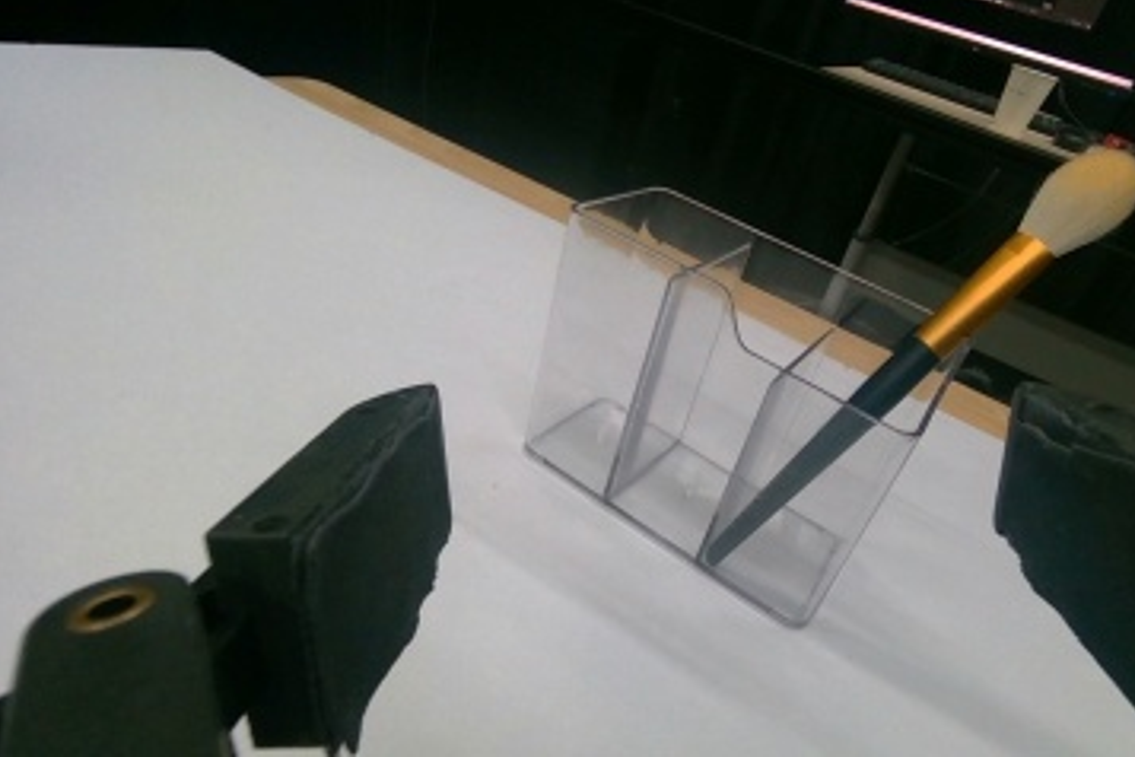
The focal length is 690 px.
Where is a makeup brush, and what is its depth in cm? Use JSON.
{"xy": [1085, 201], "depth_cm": 20.4}
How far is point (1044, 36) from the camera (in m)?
1.397
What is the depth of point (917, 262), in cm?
170.5
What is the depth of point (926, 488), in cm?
33.2
